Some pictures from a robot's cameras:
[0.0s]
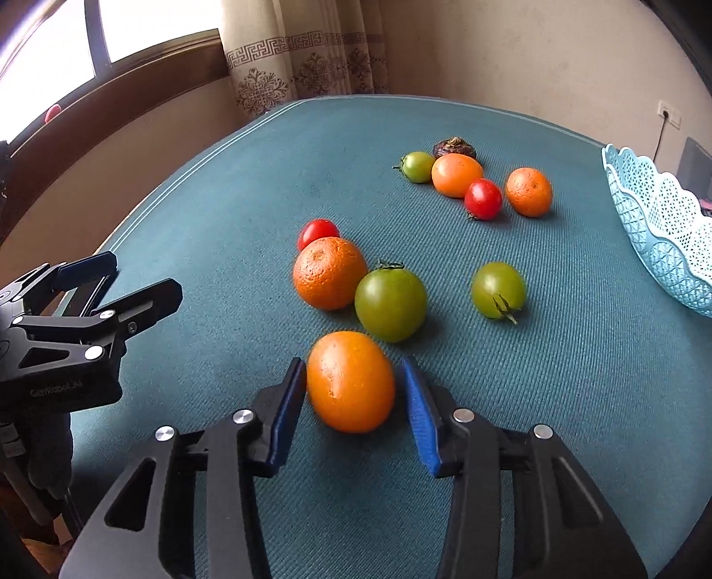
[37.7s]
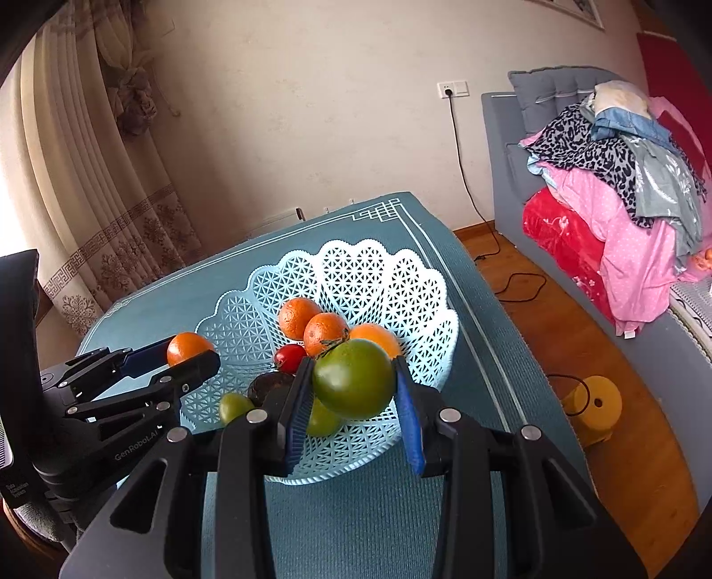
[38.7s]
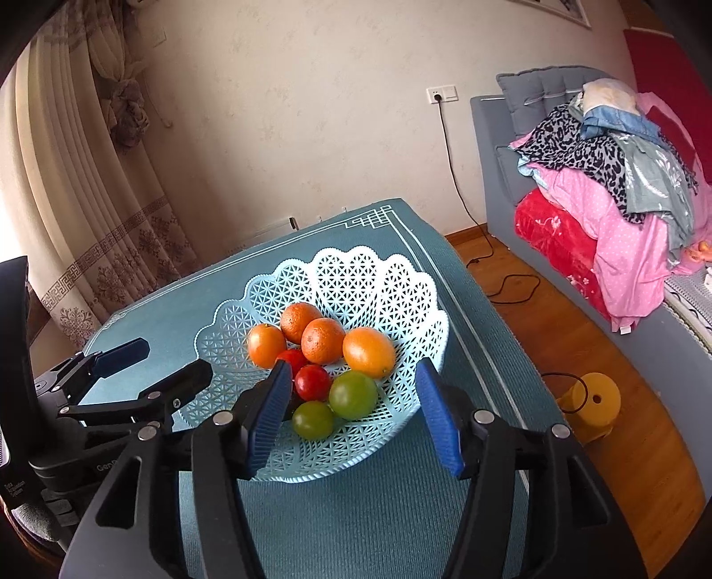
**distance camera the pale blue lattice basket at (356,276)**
261 millimetres.

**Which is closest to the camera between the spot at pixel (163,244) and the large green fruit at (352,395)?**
The large green fruit at (352,395).

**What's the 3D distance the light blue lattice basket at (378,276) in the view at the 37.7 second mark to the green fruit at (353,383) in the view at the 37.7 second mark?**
155 millimetres.

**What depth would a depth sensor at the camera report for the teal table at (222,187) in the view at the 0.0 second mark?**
262 millimetres.

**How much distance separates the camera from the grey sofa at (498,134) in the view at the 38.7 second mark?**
1130 millimetres.

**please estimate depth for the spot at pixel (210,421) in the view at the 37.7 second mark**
162 millimetres.

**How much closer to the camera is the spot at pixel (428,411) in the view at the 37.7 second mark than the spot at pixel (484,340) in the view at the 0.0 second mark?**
48 millimetres.

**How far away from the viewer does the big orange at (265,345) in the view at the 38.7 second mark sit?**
222 millimetres.

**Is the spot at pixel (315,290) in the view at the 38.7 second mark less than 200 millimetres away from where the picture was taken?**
No.

